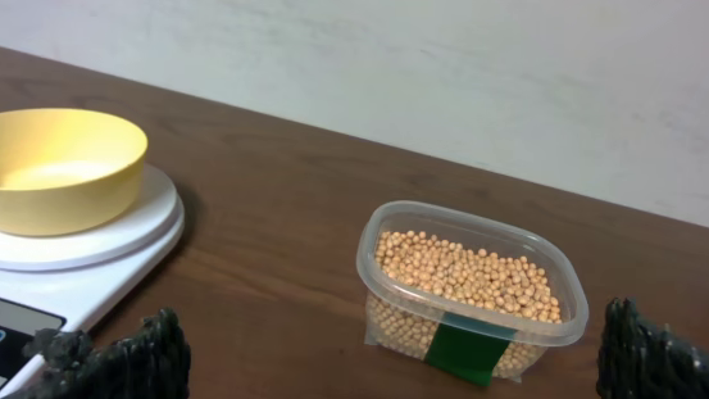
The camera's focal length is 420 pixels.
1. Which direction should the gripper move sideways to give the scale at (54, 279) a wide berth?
right
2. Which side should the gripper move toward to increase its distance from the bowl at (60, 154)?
right
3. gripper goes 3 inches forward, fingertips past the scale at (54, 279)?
no
